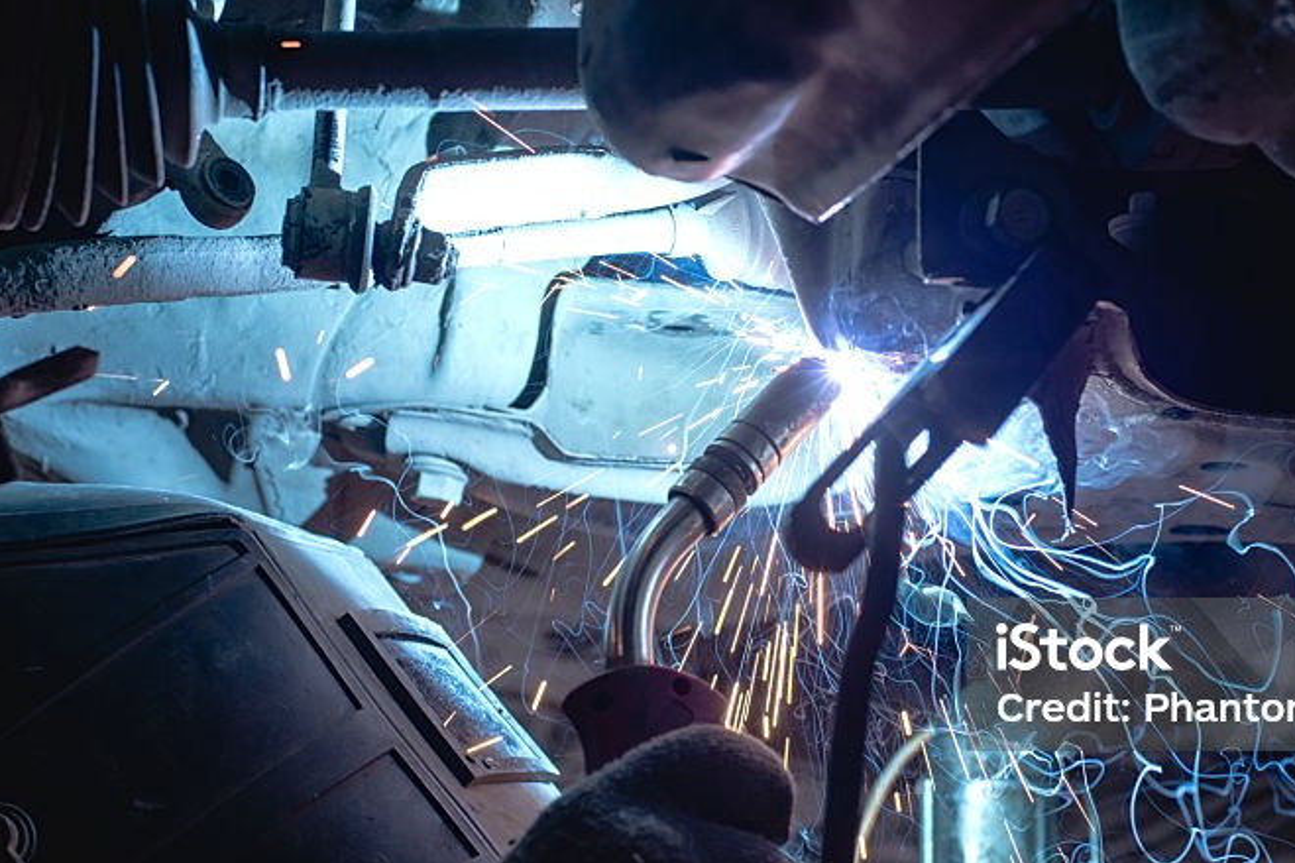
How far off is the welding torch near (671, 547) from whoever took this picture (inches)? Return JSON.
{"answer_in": 24.0}
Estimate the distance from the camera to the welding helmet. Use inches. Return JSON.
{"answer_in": 26.1}
